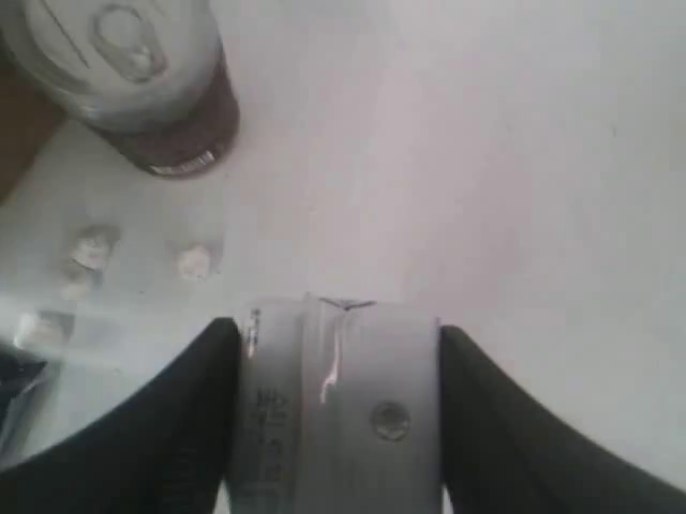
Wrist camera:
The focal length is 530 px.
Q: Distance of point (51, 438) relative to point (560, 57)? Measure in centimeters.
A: 37.0 centimeters
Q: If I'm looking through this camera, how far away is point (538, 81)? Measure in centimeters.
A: 33.3 centimeters
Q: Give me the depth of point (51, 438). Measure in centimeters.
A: 28.5 centimeters
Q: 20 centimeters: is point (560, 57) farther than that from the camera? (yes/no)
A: yes
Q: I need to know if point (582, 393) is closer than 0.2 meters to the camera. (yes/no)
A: no
